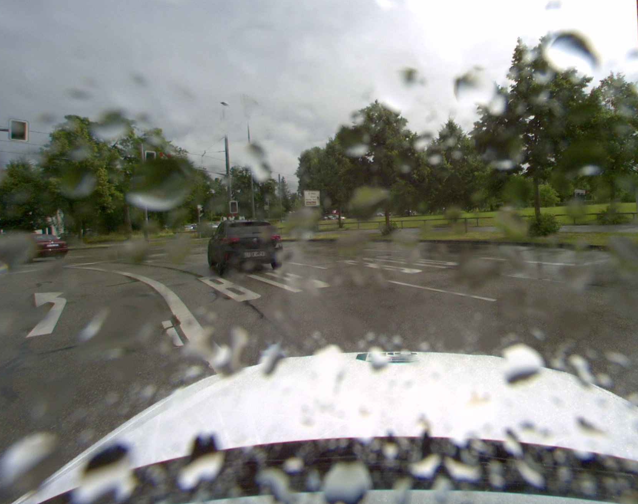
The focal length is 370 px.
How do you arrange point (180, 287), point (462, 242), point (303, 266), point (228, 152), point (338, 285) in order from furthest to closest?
point (228, 152), point (462, 242), point (303, 266), point (180, 287), point (338, 285)

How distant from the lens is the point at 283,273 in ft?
35.3

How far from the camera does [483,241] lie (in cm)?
1598

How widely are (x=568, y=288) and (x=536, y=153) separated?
10.4 m

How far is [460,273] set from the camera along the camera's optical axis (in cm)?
859

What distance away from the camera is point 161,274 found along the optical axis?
12.4 metres

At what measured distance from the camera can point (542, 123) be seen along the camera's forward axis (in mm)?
14477

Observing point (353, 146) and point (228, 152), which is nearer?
point (353, 146)

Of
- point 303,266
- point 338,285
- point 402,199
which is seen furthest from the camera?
point 402,199

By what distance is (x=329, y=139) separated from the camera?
36.2 metres

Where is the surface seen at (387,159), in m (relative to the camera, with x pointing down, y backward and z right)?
(-5.56, -21.82, 4.25)

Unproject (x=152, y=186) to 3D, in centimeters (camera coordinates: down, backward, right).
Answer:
(-886, -5348, -2159)

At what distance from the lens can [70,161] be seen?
3544 cm

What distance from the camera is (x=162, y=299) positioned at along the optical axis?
8211mm

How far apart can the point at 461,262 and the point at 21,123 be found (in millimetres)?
20498

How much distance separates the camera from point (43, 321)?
279 inches

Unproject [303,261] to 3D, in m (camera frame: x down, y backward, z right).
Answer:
(0.31, -13.07, -0.42)

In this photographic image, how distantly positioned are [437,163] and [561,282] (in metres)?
17.4

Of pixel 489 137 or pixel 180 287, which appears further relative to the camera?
pixel 489 137

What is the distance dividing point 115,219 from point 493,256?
55440mm

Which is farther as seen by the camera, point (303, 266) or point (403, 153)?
point (403, 153)

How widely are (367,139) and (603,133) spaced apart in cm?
1307

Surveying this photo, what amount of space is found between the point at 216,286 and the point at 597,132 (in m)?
15.2
